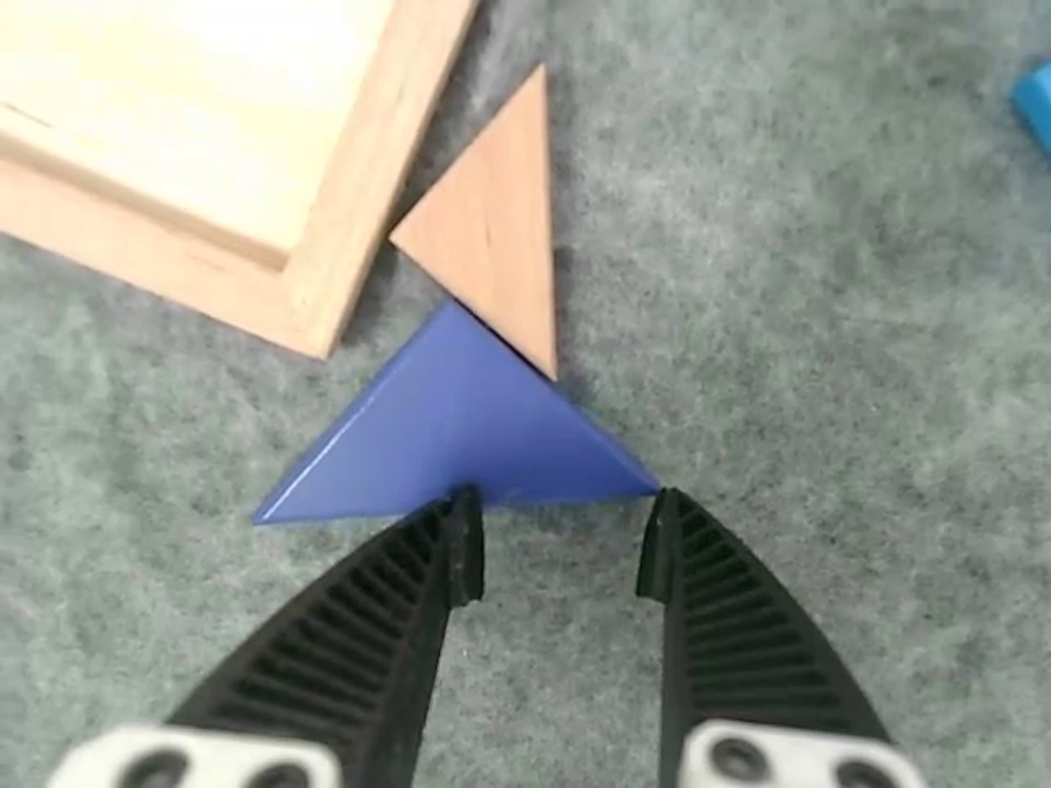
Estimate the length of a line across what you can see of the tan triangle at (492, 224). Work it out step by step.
Real size ≈ 2.3 cm
Opposite edges: (396, 228), (550, 222)
Apparent size = √((550 − 396)² + (228 − 222)²) = 154 px
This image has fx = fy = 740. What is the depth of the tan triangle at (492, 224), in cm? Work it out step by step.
Depth = focal length × real size / apparent size = 740 × 2.3 / 154 = 11.1 cm
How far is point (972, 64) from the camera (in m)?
0.126
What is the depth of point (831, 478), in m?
0.133
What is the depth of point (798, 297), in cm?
12.8
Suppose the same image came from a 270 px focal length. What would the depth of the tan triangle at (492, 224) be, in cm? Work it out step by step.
Depth = focal length × real size / apparent size = 270 × 2.3 / 154 = 4.0 cm
